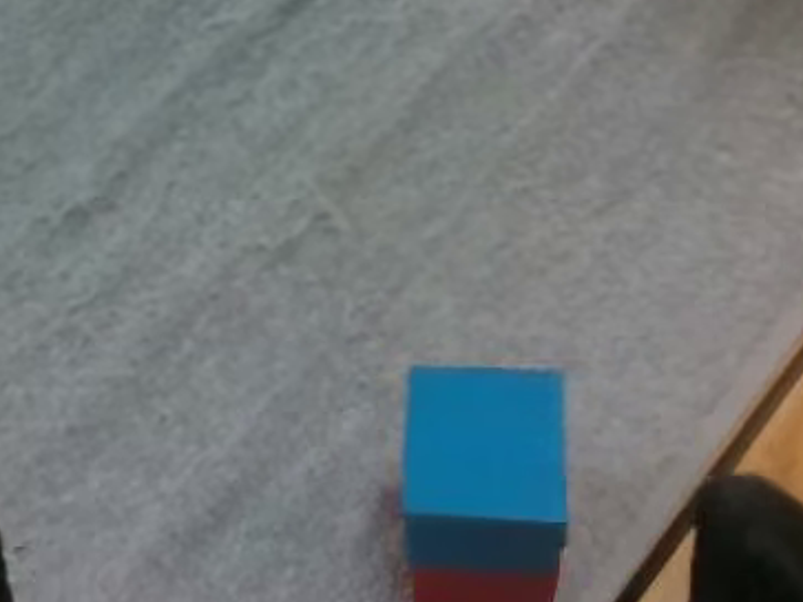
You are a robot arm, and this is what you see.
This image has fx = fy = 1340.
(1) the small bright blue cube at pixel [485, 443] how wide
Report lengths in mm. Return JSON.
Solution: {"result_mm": 37}
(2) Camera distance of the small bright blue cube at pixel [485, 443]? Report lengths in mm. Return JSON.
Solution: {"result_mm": 325}
